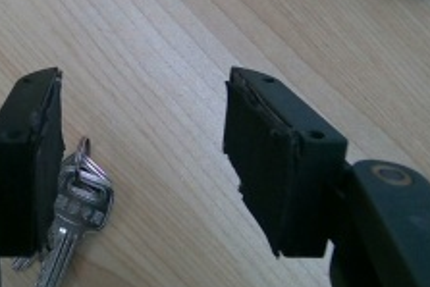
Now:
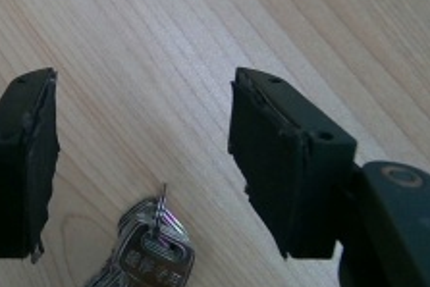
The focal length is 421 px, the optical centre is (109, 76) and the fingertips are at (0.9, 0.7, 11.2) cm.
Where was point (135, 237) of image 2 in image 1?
[63, 185]
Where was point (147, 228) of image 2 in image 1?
[72, 175]
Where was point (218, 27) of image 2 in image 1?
[128, 5]
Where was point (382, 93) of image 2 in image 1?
[269, 48]
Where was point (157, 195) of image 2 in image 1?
[78, 146]
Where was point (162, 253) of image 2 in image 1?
[87, 195]
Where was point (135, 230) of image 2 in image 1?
[64, 179]
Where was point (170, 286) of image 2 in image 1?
[95, 222]
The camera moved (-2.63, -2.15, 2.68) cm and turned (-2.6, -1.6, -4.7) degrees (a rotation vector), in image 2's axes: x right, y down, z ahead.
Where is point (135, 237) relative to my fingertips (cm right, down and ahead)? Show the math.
Match in image 1: (63, 185)
Lens distortion: small
Without the rotation = (63, 185) rotated by (2.6, 1.6, 4.7) degrees = (67, 161)
Parallax in y = 161 - 237 = -76 px
Pixels from centre = 161 - 76 = 85 px
Depth = (focal length * move down - pixels from centre * move ahead) / parallax = (421 * (-2.15) - 85 * 2.68) / (-76) = (-905.15 - 227.8) / (-76) = -1132.95 / (-76) = 14.9 cm
Right of the camera = (x - centre x) * depth / focal length = (135 - 109) * 14.9 / 421 = 0.9 cm
Down from the camera = (y - centre y) * depth / focal length = (237 - 76) * 14.9 / 421 = 5.7 cm
From the fingertips = (right, down, depth) - fingertips = (0.9, 5.7, 14.9) - (0.9, 0.7, 11.2) = (0.0, 5.0, 3.7) cm
Would the fingertips close on that exact spot? no
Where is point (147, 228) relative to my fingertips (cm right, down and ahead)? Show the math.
Match in image 1: (72, 175)
Lens distortion: small
Without the rotation = (72, 175) rotated by (2.6, 1.6, 4.7) degrees = (77, 152)
Parallax in y = 152 - 228 = -76 px
Pixels from centre = 152 - 76 = 76 px
Depth = (focal length * move down - pixels from centre * move ahead) / parallax = (421 * (-2.15) - 76 * 2.68) / (-76) = (-905.15 - 203.68) / (-76) = -1108.83 / (-76) = 14.6 cm
Right of the camera = (x - centre x) * depth / focal length = (147 - 109) * 14.6 / 421 = 1.3 cm
Down from the camera = (y - centre y) * depth / focal length = (228 - 76) * 14.6 / 421 = 5.3 cm
From the fingertips = (right, down, depth) - fingertips = (1.3, 5.3, 14.6) - (0.9, 0.7, 11.2) = (0.4, 4.6, 3.4) cm
Would the fingertips close on that exact spot? no
